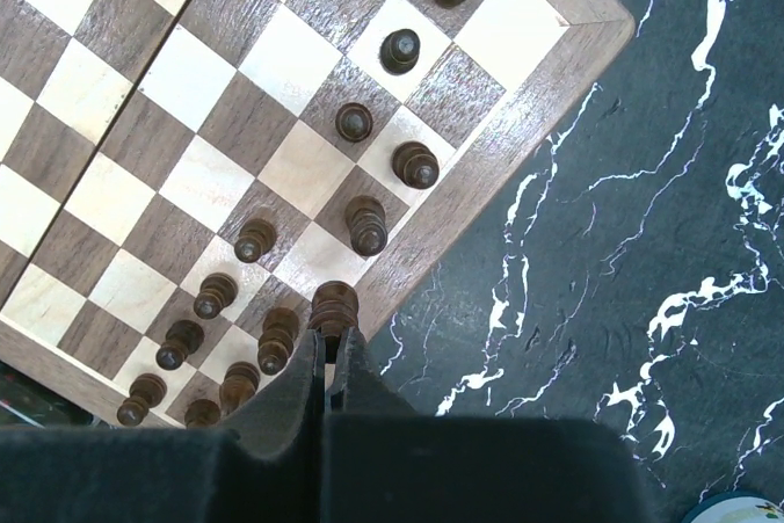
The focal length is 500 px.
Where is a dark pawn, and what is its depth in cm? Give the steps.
Location: (146, 391)
Edge pixels: (118, 421), (160, 379)
Apparent size = √((160 - 118)² + (421 - 379)²) = 59 px
True size ≈ 2.7 cm
Distance = focal length · true size / apparent size = 500 · 2.7 / 59 = 22.9 cm
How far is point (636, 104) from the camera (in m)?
0.229
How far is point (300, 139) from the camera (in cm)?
20.8
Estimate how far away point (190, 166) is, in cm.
21.0
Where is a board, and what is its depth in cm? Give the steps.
Location: (222, 153)
Edge pixels: (159, 51), (419, 279)
Apparent size = √((419 - 159)² + (279 - 51)²) = 346 px
True size ≈ 14.2 cm
Distance = focal length · true size / apparent size = 500 · 14.2 / 346 = 20.5 cm
